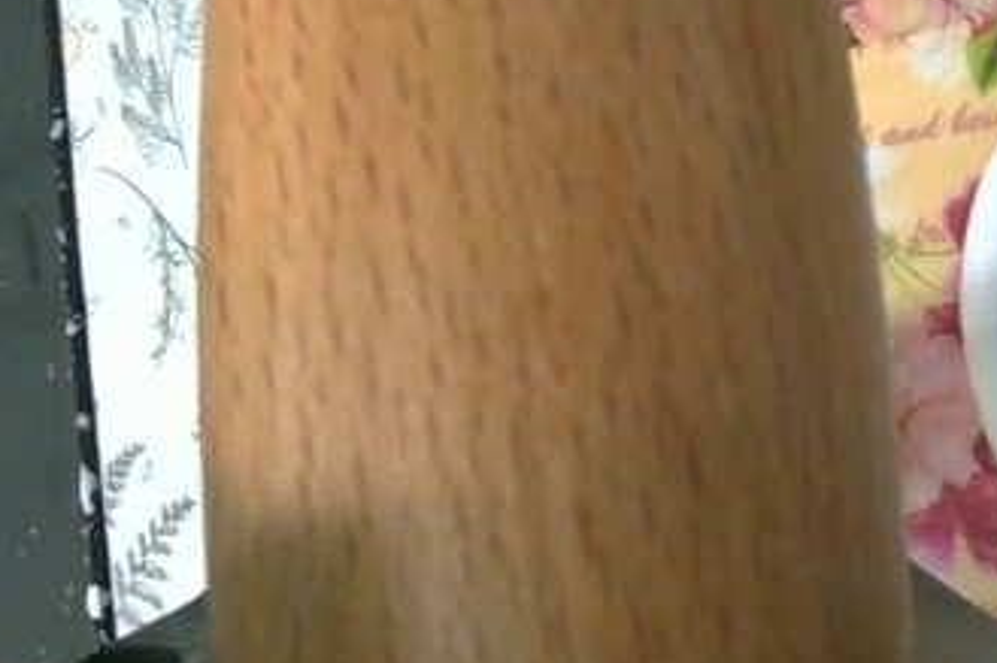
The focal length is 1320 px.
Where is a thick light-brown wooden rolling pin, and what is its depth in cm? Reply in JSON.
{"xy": [565, 591], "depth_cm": 5.5}
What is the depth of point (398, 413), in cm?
5.7
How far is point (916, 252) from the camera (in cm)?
20.7
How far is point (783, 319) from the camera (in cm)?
6.0
